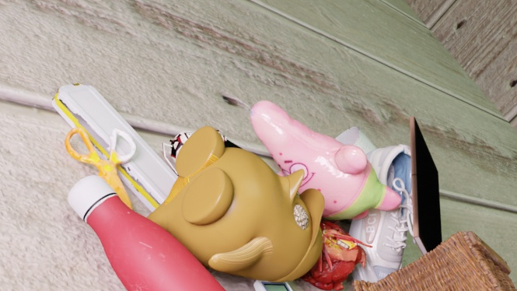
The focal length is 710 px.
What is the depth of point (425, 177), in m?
1.04
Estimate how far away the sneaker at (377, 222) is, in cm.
105.9
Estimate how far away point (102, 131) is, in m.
0.85
